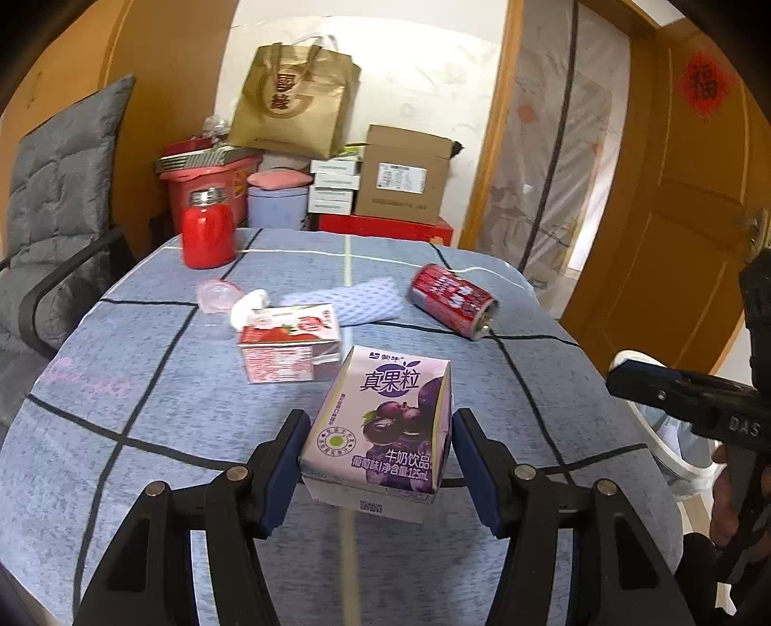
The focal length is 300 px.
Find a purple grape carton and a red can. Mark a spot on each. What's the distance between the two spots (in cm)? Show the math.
Purple grape carton: pixel (373, 455), depth ≈ 9.9 cm
Red can: pixel (453, 301), depth ≈ 28.1 cm
Offset in the image plane ≈ 10.5 cm
Depth offset = 28.1 - 9.9 = 18.2 cm
Straight-line distance = sqrt(offset in the image plane^2 + depth offset^2) = sqrt(10.5^2 + 18.2^2) = 21.0 cm
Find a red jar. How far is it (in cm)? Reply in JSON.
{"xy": [207, 220], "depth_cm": 31.1}
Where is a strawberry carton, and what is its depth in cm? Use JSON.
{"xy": [287, 344], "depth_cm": 19.1}
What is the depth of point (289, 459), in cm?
9.0
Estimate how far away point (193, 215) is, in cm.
30.0
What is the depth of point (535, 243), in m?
1.284
